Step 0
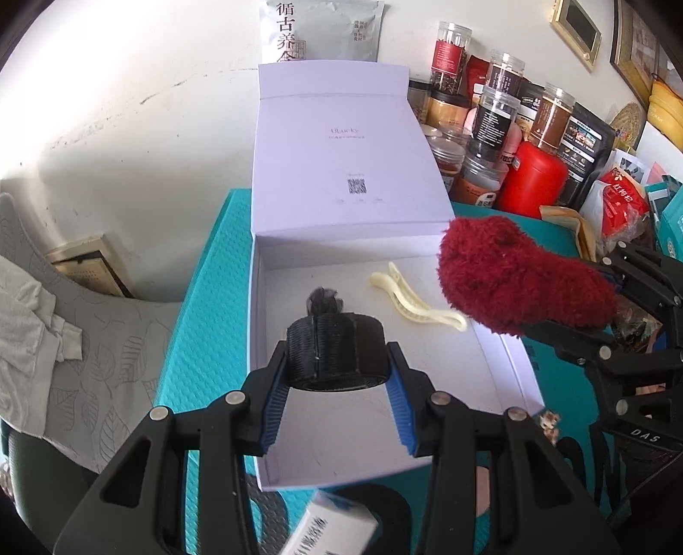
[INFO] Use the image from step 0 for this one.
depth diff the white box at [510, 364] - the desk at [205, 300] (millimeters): -63
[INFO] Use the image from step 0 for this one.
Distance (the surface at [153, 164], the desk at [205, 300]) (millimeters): 355
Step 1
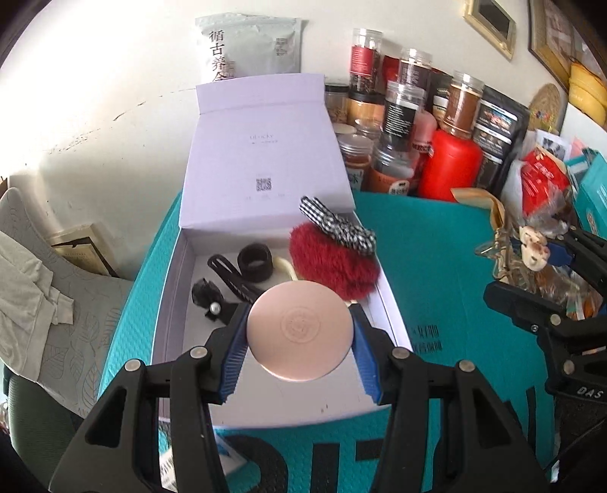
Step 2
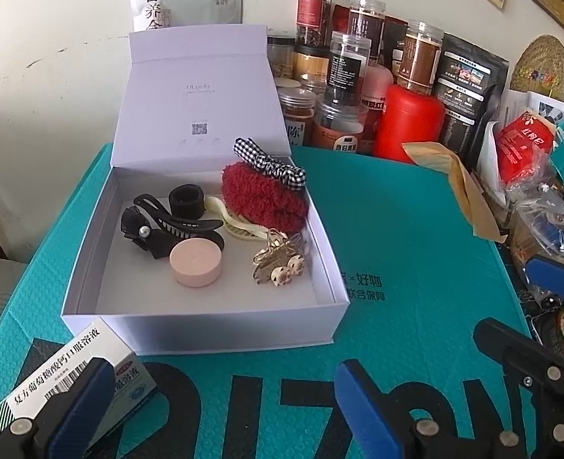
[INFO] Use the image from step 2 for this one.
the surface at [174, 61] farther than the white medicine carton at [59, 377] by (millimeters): 311
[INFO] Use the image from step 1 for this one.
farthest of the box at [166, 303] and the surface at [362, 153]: surface at [362, 153]
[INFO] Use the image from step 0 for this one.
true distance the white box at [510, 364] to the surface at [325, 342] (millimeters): 203
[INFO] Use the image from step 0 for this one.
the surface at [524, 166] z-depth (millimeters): 332
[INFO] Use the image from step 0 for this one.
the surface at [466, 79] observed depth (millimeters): 348
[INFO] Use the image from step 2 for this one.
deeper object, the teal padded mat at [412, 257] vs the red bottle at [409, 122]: red bottle
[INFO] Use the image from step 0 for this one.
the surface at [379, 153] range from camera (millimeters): 297
